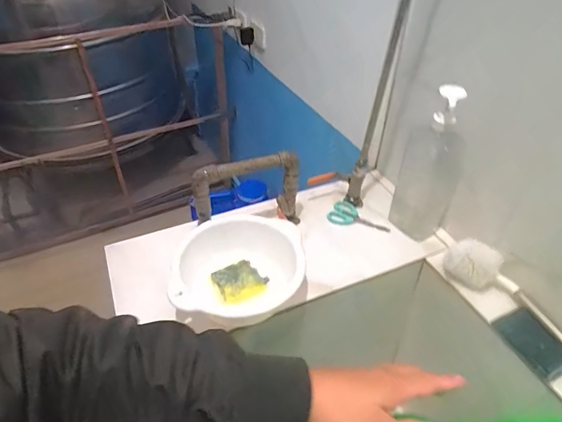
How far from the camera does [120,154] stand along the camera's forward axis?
71.13 inches

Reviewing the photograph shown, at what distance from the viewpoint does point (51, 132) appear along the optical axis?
173.5 centimetres

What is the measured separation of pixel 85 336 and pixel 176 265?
12.97 inches

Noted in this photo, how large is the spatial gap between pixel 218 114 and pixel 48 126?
0.76m

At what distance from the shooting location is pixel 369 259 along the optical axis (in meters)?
0.74

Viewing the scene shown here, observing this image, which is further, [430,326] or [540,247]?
[430,326]

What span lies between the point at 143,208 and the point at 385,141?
4.863 feet

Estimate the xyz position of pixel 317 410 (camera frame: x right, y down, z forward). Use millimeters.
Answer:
(32, 175, 342)

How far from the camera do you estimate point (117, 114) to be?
1810 mm

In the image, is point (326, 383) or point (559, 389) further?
point (559, 389)

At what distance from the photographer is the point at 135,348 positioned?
30.8 cm

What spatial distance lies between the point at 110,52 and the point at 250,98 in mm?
601

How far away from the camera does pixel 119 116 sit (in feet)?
5.95

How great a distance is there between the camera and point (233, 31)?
5.133ft

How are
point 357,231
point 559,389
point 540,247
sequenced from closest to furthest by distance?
point 559,389 → point 540,247 → point 357,231

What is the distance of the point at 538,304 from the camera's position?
2.058ft

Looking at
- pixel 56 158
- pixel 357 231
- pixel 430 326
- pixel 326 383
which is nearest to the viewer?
pixel 326 383

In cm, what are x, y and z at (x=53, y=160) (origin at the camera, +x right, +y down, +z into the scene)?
(-98.7, -21.8, 167.1)

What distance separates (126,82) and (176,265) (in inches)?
53.88

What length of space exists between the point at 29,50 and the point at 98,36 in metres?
0.26

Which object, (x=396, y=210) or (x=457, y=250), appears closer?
(x=457, y=250)

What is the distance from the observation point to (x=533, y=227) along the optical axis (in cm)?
61.0

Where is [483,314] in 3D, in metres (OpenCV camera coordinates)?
(0.329, 0.168, 0.646)
